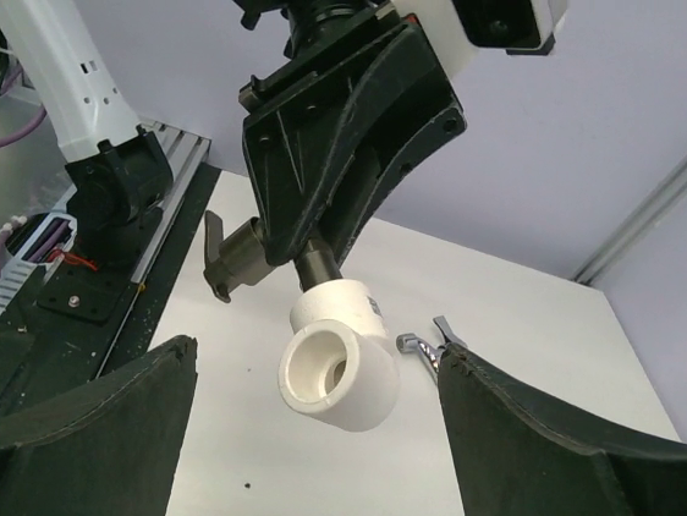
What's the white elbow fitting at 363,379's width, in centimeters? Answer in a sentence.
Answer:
The width of the white elbow fitting at 363,379 is 3.9 cm.
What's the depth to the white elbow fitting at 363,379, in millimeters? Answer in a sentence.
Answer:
The camera sees the white elbow fitting at 363,379 at a depth of 157 mm.
